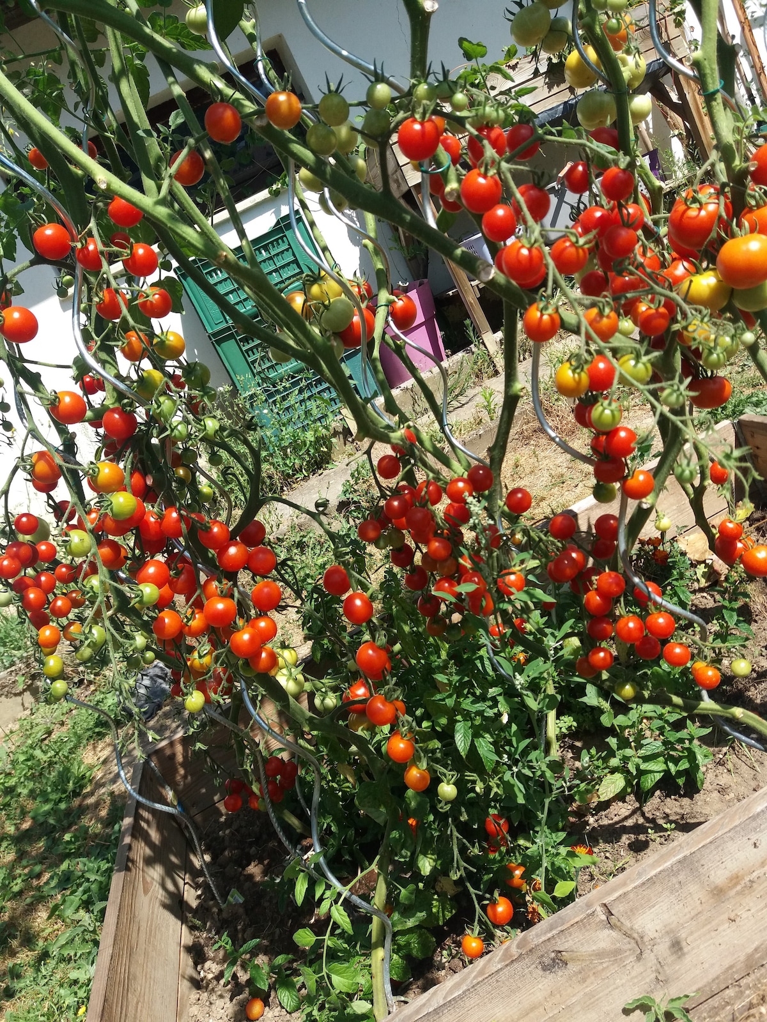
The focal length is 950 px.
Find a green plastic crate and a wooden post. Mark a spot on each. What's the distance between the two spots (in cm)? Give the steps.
Green plastic crate: pixel (252, 352), depth ≈ 249.0 cm
Wooden post: pixel (695, 114), depth ≈ 240.3 cm
Gap in the image plane ≈ 127.2 cm
Depth gap = 249.0 − 240.3 = 8.7 cm
Total distance = √(gap in the image plane² + depth gap²) = √(127.2² + 8.7²) = 127.5 cm
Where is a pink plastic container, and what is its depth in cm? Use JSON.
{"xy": [417, 336], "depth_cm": 243.2}
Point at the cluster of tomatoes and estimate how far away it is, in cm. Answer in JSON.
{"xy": [273, 784], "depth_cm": 134.7}
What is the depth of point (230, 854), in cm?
140.6
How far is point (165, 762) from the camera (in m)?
1.400
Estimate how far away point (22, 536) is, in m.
1.138
